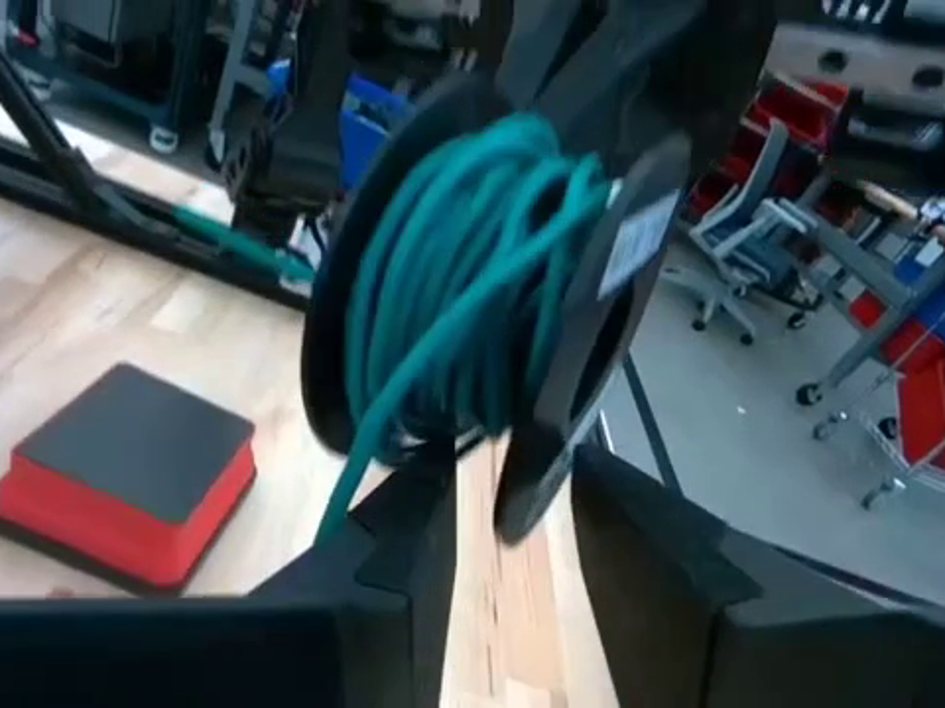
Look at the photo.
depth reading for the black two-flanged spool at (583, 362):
9.3 cm.
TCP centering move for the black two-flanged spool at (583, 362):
0.8 cm to the right, 2.2 cm up.
